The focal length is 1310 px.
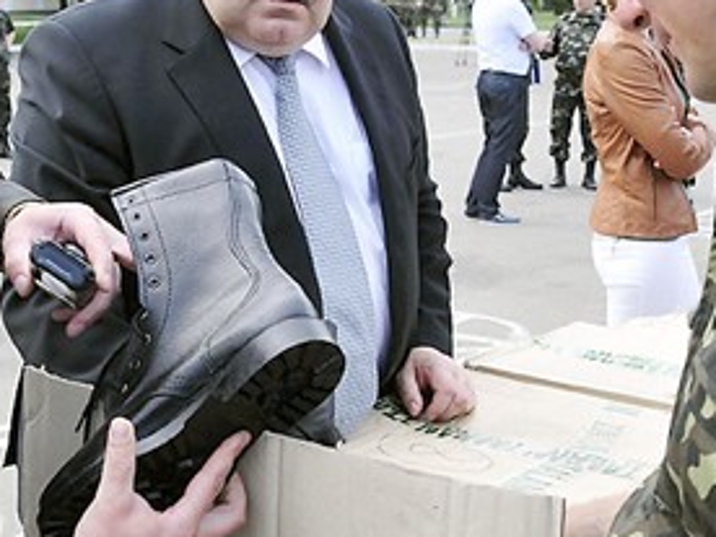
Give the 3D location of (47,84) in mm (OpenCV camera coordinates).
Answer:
(-509, -303, 2131)

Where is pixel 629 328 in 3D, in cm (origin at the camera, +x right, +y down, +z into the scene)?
(54, 12, 270)

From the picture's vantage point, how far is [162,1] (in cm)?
220

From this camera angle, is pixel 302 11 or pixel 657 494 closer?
pixel 657 494

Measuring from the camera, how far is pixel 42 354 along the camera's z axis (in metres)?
1.97

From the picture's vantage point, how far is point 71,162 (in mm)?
2099

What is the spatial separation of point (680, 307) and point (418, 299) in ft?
6.46

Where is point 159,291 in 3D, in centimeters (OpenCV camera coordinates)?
(-22, 3, 146)

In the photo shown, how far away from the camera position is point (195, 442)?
1313mm

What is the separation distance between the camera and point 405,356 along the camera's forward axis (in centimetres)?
228

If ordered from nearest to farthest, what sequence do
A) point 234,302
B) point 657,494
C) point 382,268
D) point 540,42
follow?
point 657,494
point 234,302
point 382,268
point 540,42

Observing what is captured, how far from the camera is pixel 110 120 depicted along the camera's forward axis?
6.92ft

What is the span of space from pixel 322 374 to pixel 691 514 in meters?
0.43

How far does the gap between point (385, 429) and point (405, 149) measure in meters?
0.55

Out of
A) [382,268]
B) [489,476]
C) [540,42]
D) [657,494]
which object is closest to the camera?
[657,494]

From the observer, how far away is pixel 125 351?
148 cm

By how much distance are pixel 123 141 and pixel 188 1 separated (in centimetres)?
26

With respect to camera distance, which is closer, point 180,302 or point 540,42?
point 180,302

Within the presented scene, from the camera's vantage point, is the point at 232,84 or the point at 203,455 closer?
the point at 203,455

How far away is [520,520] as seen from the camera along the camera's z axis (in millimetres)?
1176

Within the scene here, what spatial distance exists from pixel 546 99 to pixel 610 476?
17919 mm

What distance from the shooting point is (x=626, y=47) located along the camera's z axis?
400cm

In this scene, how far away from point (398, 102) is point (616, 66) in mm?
1766
